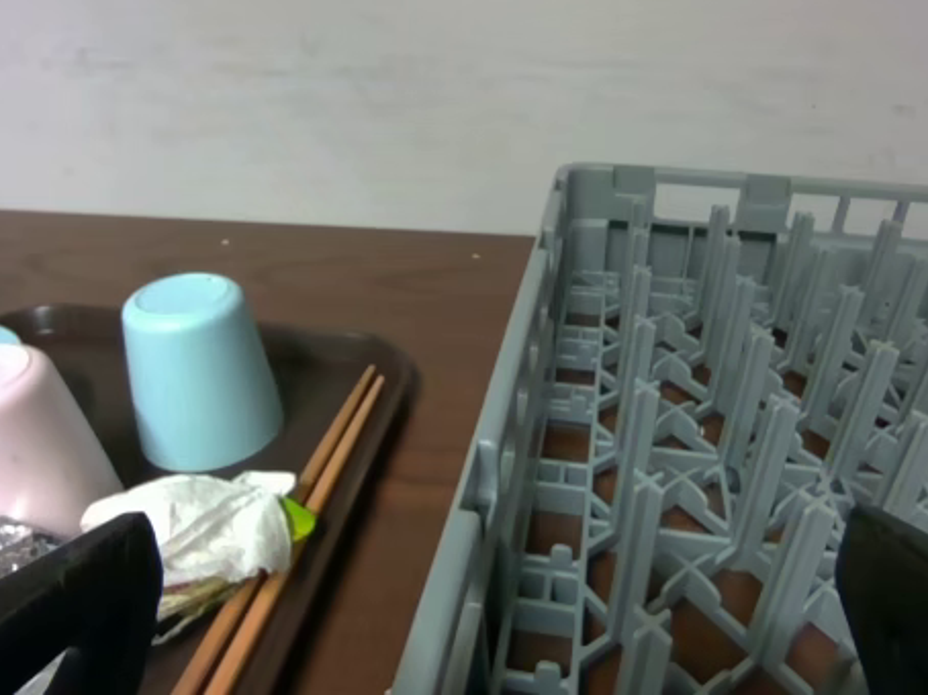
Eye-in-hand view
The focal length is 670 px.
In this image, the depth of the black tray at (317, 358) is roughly 42.9 cm.
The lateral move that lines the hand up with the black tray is 12.1 cm to the left.
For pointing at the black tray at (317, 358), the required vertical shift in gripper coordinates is down.
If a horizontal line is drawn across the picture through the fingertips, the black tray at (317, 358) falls above it.
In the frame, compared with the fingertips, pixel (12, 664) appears lower.
